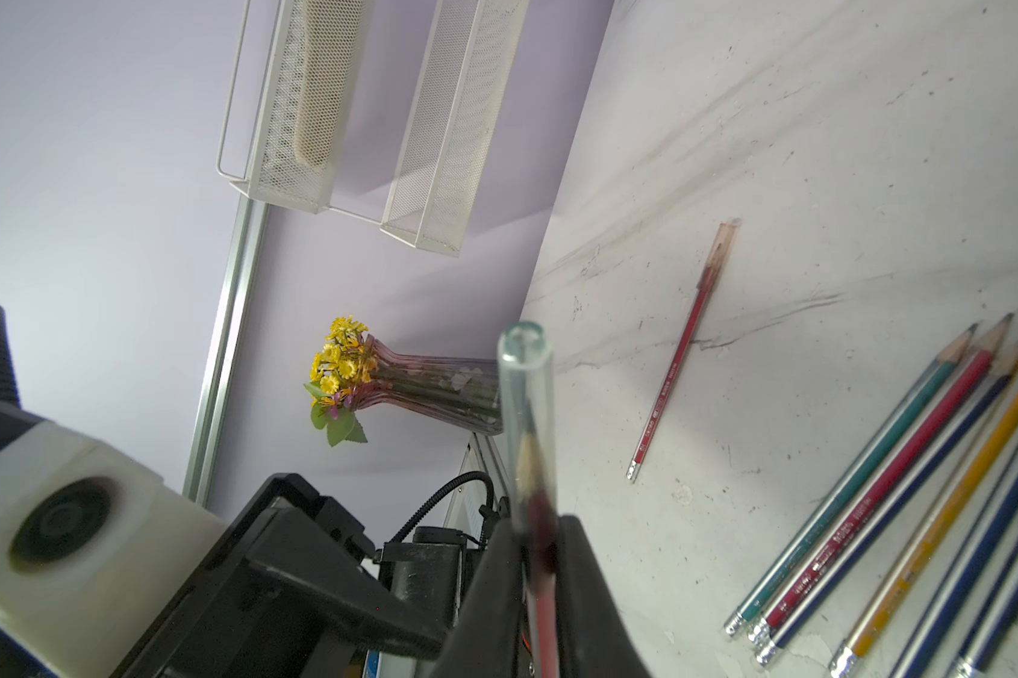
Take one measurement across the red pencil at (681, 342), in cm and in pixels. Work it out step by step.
Actual span ≈ 20.0 cm
Edges: (626, 478), (730, 222)
Apparent span = √((730 - 626)² + (478 - 222)²) = 276 px
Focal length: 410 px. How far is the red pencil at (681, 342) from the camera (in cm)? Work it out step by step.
Depth = focal length · actual span / apparent span = 410 · 20.0 / 276 = 29.7 cm
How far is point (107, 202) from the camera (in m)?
0.499
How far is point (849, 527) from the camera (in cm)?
18.3
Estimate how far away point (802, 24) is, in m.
0.275
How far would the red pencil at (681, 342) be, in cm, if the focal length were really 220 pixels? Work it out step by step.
Depth = focal length · actual span / apparent span = 220 · 20.0 / 276 = 15.9 cm
